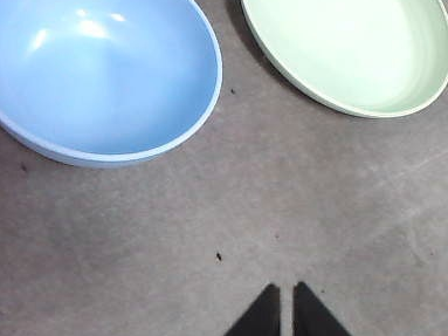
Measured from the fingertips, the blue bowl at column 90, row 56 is 0.264 m away.
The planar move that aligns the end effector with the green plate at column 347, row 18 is 0.050 m to the right and 0.035 m up.
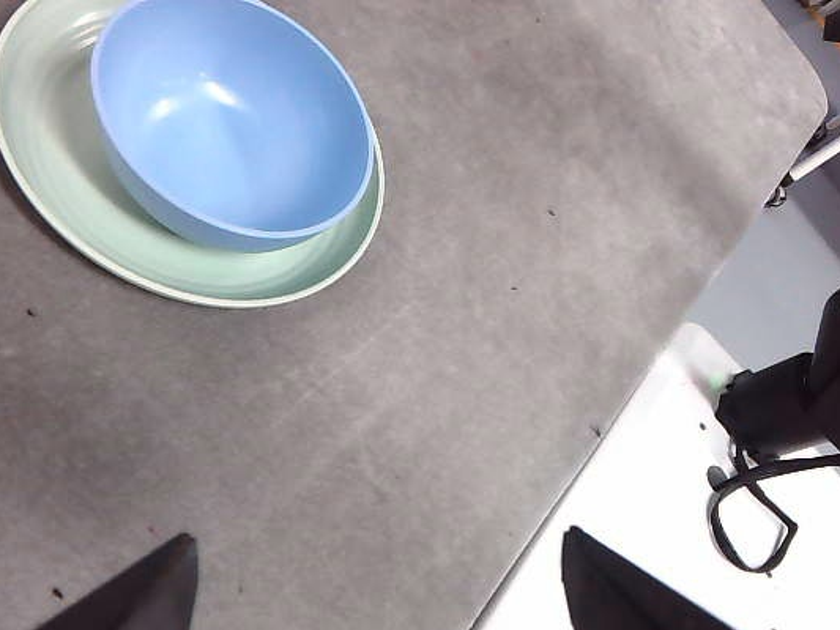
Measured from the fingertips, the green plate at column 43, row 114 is 0.320 m away.
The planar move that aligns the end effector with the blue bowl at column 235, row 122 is 0.083 m to the left and 0.065 m up.
